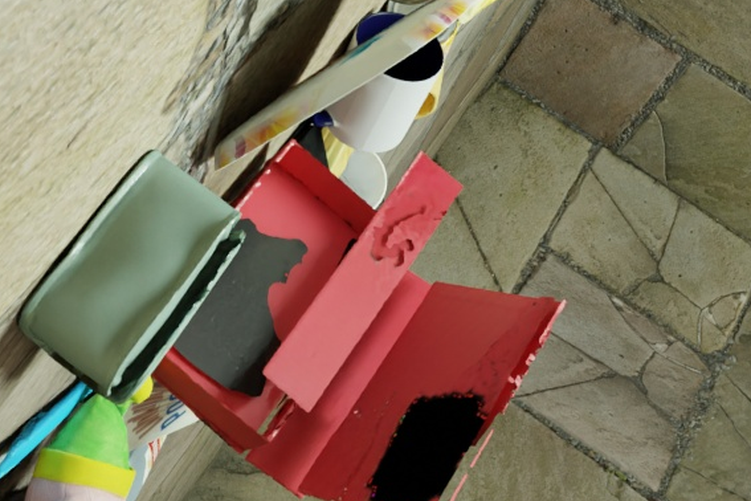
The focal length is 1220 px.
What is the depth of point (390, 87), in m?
0.99
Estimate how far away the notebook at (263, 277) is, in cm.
105.3
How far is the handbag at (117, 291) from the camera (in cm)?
67.7
